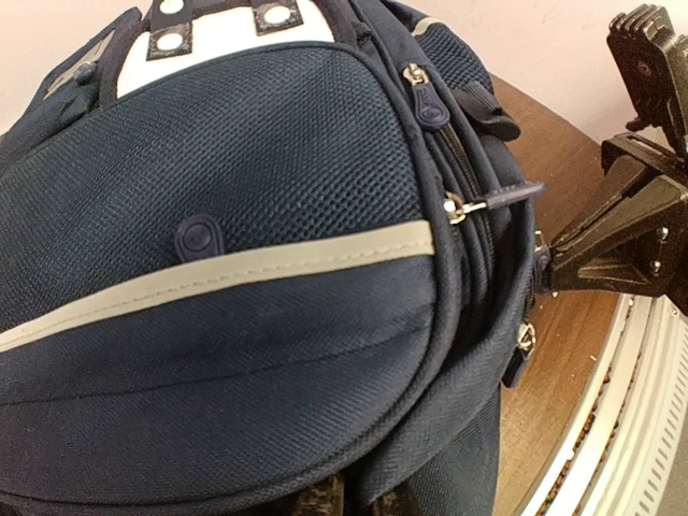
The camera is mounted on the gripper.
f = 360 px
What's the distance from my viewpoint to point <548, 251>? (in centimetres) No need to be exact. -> 15 cm.
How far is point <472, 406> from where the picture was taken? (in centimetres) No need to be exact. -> 9 cm.
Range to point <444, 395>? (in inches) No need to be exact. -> 3 in.
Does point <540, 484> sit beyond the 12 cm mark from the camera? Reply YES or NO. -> YES.
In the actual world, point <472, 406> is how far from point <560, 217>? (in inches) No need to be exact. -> 14 in.
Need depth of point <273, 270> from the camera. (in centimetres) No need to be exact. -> 8 cm.
